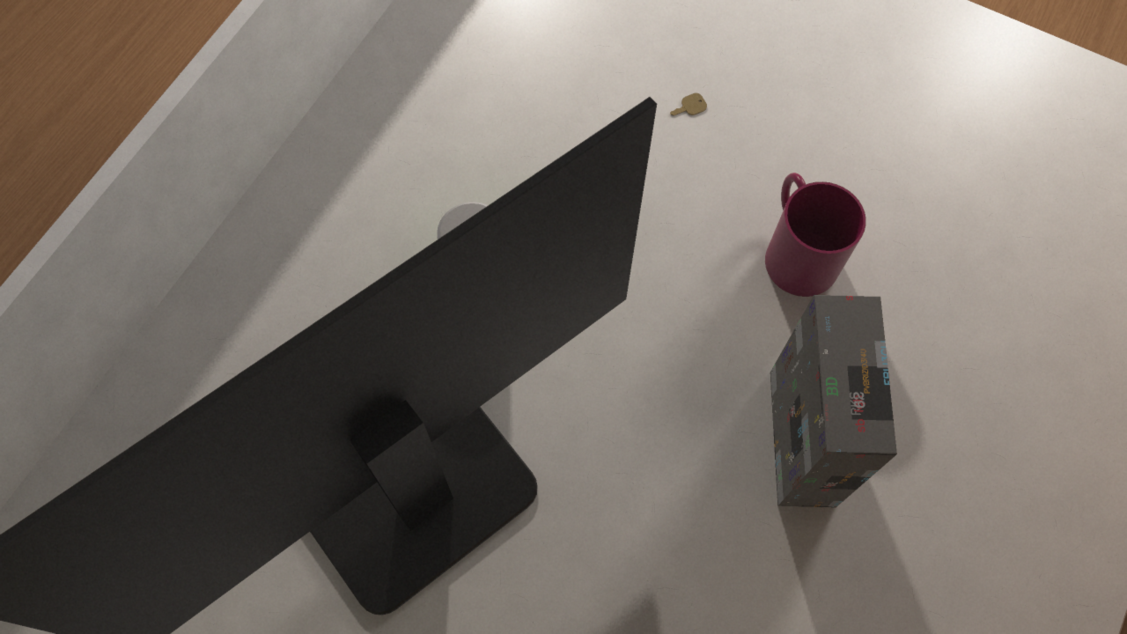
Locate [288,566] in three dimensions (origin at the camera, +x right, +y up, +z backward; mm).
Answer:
(-284, -258, -1061)

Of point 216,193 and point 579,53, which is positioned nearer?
point 216,193

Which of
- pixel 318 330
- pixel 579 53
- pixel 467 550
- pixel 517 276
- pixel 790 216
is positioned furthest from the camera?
pixel 579 53

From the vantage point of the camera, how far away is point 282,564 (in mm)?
1062

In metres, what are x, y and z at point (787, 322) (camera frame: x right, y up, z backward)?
(0.256, -0.007, -1.173)

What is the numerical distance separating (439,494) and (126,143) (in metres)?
0.467

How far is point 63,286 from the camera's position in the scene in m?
1.007

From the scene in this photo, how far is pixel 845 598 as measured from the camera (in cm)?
105.3

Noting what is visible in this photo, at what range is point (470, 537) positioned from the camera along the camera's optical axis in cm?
106.5

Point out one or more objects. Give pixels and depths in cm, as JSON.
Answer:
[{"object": "box", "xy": [832, 402], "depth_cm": 91.2}, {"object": "mug", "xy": [817, 227], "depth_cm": 120.0}]

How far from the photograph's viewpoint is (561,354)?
3.791 ft

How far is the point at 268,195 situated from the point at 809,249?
2.083 feet

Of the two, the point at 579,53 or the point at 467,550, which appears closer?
the point at 467,550

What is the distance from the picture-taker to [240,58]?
3.606 feet

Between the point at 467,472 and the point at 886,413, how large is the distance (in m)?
0.436

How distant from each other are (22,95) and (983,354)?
1875 millimetres

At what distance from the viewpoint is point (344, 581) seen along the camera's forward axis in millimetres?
1048

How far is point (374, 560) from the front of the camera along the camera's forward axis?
105.5cm
